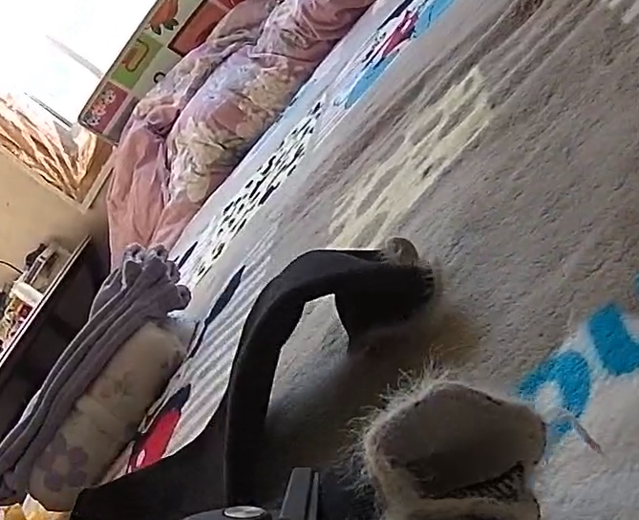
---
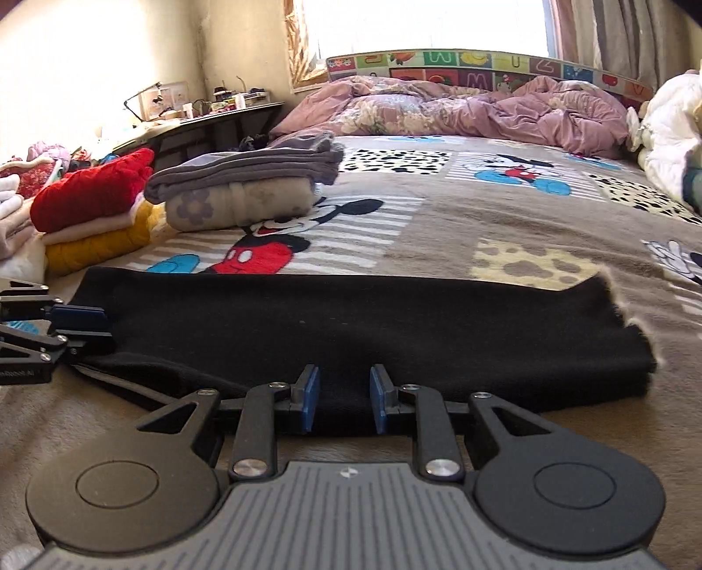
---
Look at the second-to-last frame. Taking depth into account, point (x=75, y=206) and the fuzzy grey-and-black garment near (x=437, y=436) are 2.247 meters apart.
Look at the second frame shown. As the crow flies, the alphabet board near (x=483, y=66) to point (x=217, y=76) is 1.702 meters.
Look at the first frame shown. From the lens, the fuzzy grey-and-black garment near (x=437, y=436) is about 0.110 meters away.
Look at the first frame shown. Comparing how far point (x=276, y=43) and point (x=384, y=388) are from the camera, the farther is point (x=276, y=43).
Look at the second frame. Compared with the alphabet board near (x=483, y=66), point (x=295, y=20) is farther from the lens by 0.205 meters.
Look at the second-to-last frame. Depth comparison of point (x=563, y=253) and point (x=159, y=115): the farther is point (x=159, y=115).
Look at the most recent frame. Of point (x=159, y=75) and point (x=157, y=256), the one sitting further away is point (x=159, y=75).
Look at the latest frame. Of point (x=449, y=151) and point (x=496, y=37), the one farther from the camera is point (x=496, y=37).
